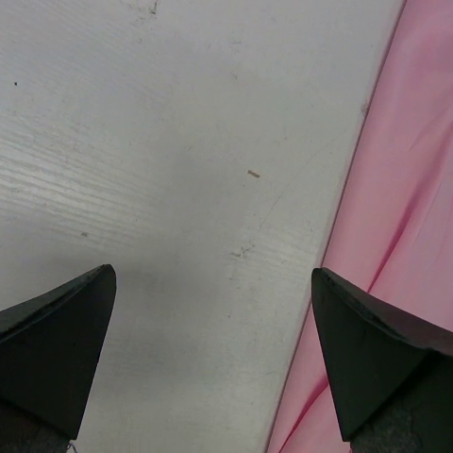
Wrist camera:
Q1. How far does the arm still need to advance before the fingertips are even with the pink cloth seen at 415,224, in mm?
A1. 139 millimeters in the pointing direction.

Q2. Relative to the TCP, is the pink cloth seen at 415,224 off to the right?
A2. yes

